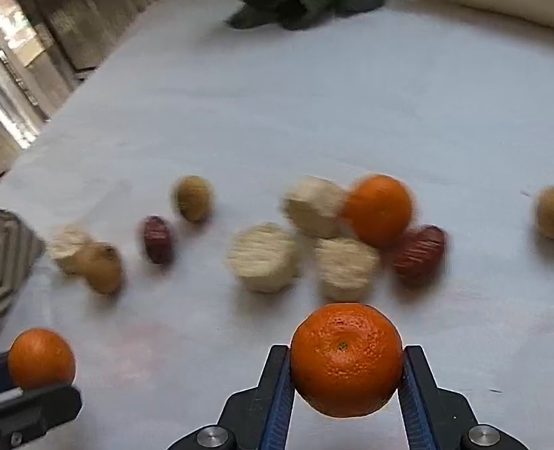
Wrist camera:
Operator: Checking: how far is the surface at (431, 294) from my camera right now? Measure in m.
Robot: 0.162m.
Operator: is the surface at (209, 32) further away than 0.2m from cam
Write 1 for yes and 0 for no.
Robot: 1
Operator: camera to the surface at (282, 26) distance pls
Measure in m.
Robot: 0.345m.
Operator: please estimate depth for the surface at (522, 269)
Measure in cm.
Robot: 15.4cm.
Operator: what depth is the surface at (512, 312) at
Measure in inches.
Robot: 5.7in.
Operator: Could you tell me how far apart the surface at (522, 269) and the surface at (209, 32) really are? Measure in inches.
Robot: 14.6in.
